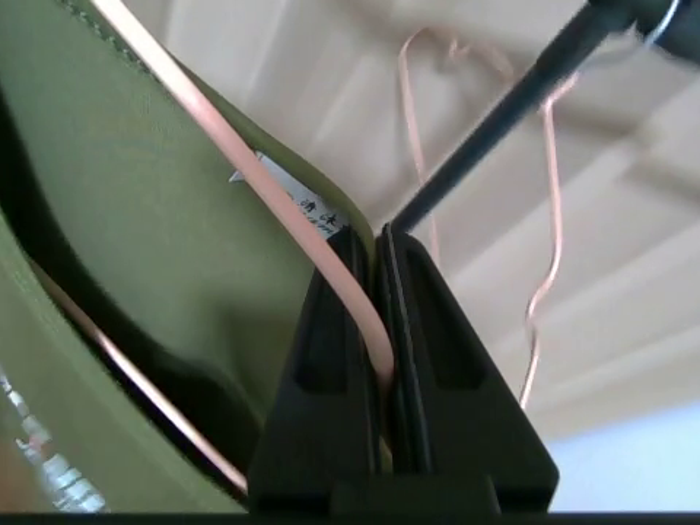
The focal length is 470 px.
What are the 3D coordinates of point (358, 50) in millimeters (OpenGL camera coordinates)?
(7, 205, -454)

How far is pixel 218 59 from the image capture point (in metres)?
0.48

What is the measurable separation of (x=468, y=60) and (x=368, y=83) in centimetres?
10.2

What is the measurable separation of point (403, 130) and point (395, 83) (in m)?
0.06

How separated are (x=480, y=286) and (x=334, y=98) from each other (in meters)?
0.41

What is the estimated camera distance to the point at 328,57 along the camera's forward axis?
0.46 metres

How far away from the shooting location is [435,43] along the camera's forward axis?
0.45 metres

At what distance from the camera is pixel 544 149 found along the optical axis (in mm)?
563

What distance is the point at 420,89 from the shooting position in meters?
0.49

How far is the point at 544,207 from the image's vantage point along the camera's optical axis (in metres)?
0.63

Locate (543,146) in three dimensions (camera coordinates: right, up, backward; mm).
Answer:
(227, 136, -560)

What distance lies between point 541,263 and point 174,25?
0.57m

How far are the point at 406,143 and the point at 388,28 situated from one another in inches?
5.64

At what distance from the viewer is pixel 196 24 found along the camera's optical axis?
46.1cm

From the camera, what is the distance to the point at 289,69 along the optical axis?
481 mm

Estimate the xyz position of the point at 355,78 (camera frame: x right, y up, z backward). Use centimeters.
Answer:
(0.5, 18.7, -47.8)

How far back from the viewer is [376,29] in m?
0.44
